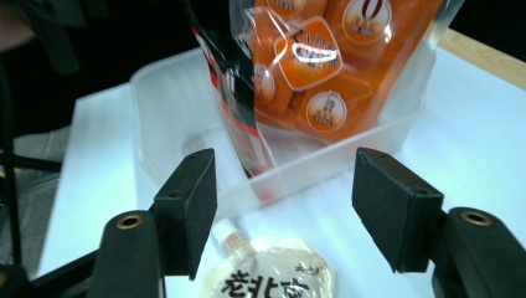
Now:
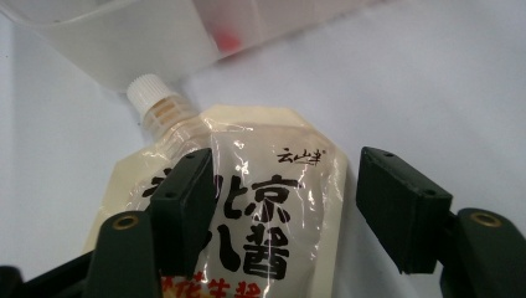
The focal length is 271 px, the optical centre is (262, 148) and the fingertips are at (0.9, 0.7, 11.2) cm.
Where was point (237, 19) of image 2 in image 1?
[272, 188]
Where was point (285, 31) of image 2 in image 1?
[299, 188]
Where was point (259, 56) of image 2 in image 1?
[283, 201]
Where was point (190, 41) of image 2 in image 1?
[247, 200]
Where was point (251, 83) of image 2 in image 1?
[279, 220]
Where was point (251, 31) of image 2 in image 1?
[278, 190]
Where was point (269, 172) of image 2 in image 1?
[290, 277]
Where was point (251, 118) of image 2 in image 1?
[279, 244]
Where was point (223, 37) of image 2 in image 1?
[264, 196]
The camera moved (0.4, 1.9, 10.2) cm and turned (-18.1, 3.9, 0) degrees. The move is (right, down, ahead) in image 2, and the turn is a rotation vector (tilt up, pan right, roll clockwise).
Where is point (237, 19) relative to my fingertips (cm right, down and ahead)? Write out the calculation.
Match in image 1: (272, 188)
Lens distortion: small
With the camera's turn undone = (272, 188) rotated by (18.1, -3.9, 0) degrees = (253, 102)
Shift in y = 102 − 19 = 83 px
Pixels from centre = 102 − 148 = -46 px
Depth = (focal length × move down − pixels from centre × move ahead) / shift = (271 × 1.9 − (-46) × 10.2) / 83 = (514.9 − (-469.2)) / 83 = 984.1 / 83 = 11.9 cm
Right of the camera = (x − centre x) × depth / focal length = (237 − 262) × 11.9 / 271 = -1.1 cm
Down from the camera = (y − centre y) × depth / focal length = (19 − 148) × 11.9 / 271 = -5.7 cm
From the fingertips = (right, down, depth) − fingertips = (-1.1, -5.7, 11.9) − (0.9, 0.7, 11.2) = (-2.0, -6.4, 0.7) cm
Is that point where the fingertips would close? no
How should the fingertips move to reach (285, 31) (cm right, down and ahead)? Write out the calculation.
Match in image 1: (299, 188)
Lens distortion: small
With the camera's turn undone = (299, 188) rotated by (18.1, -3.9, 0) degrees = (280, 102)
Shift in y = 102 − 31 = 71 px
Pixels from centre = 102 − 148 = -46 px
Depth = (focal length × move down − pixels from centre × move ahead) / shift = (271 × 1.9 − (-46) × 10.2) / 71 = (514.9 − (-469.2)) / 71 = 984.1 / 71 = 13.9 cm
Right of the camera = (x − centre x) × depth / focal length = (285 − 262) × 13.9 / 271 = 1.2 cm
Down from the camera = (y − centre y) × depth / focal length = (31 − 148) × 13.9 / 271 = -6.0 cm
From the fingertips = (right, down, depth) − fingertips = (1.2, -6.0, 13.9) − (0.9, 0.7, 11.2) = (0.3, -6.7, 2.7) cm
Is that point where the fingertips would close? no
